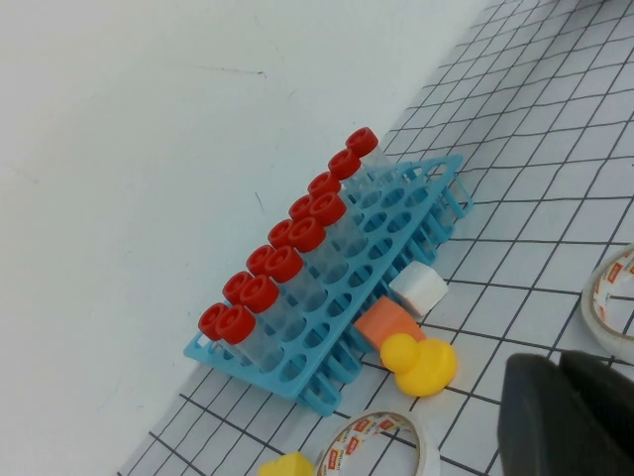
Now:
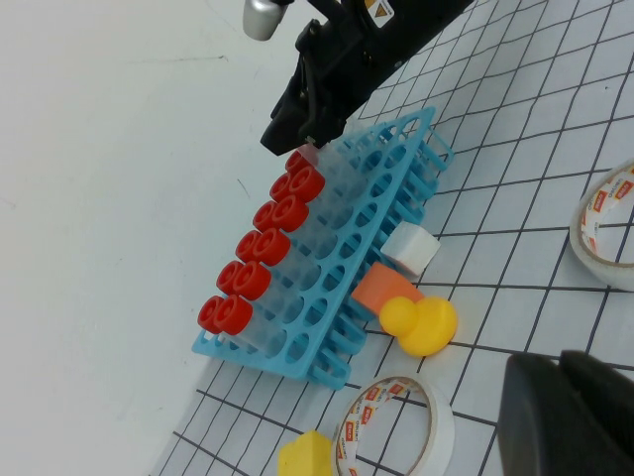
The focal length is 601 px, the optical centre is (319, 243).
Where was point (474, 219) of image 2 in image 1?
[485, 270]
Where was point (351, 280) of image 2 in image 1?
[356, 309]
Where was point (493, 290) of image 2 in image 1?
[497, 342]
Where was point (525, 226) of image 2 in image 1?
[536, 285]
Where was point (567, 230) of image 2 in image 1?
[578, 296]
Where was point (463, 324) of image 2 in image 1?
[462, 371]
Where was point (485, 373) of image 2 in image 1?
[478, 423]
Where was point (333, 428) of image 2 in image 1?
[317, 454]
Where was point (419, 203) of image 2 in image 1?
[433, 246]
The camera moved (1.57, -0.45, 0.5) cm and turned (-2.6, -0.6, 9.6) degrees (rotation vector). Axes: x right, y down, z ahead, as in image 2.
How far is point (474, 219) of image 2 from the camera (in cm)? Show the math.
In image 1: (485, 270)
Lens distortion: small
Without the rotation = (485, 270) rotated by (2.6, 0.6, -9.6) degrees = (492, 214)
Shift in x = 492 - 474 = 18 px
Pixels from centre = 492 - 319 = 173 px
Depth = (focal length * move right - pixels from centre * move ahead) / shift = (601 * 1.57 - 173 * 0.5) / 18 = (943.57 - 86.5) / 18 = 857.07 / 18 = 47.6 cm
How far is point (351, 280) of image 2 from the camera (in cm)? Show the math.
In image 1: (356, 309)
Lens distortion: small
Without the rotation = (356, 309) rotated by (2.6, 0.6, -9.6) degrees = (370, 274)
Shift in x = 370 - 351 = 19 px
Pixels from centre = 370 - 319 = 51 px
Depth = (focal length * move right - pixels from centre * move ahead) / shift = (601 * 1.57 - 51 * 0.5) / 19 = (943.57 - 25.5) / 19 = 918.07 / 19 = 48.3 cm
